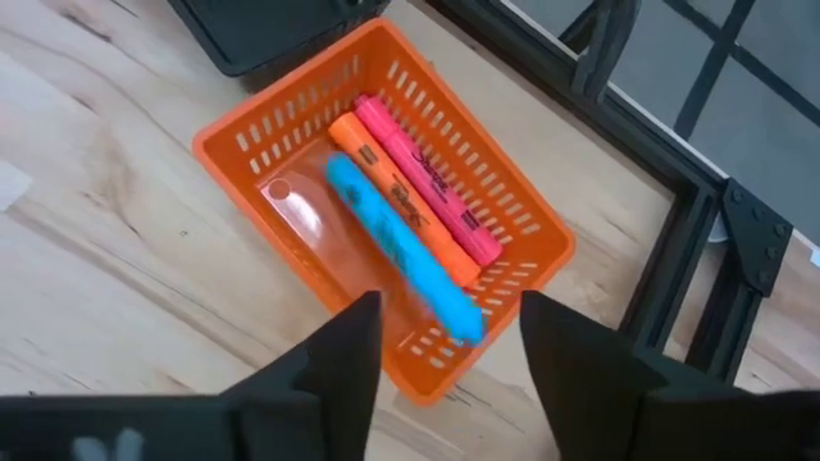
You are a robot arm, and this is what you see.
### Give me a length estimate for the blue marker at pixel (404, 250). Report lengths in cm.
12.0cm.

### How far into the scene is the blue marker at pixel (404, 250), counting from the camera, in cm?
20.0cm.

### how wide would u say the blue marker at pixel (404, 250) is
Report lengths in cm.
1.8cm.

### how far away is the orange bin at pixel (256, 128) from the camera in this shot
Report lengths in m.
0.193m.

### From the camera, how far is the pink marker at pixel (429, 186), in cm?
23.7cm.

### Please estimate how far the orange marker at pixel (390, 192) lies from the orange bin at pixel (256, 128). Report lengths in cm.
7.7cm.

